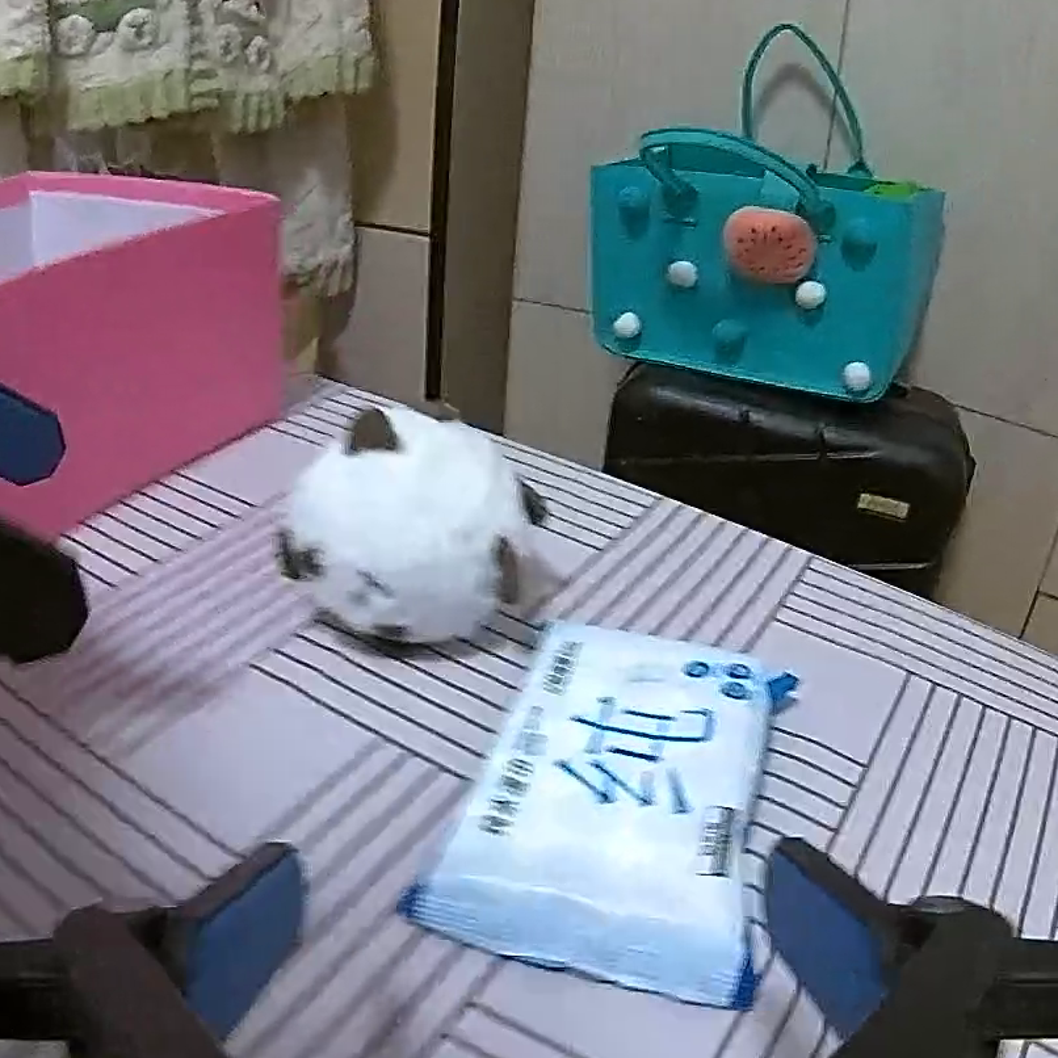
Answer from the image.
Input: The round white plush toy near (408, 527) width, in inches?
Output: 2.9 in
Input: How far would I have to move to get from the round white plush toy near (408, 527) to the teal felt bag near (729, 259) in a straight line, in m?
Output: 0.631 m
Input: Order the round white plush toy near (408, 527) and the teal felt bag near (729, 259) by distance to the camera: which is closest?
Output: the round white plush toy
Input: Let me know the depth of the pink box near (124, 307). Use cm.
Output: 34.1 cm
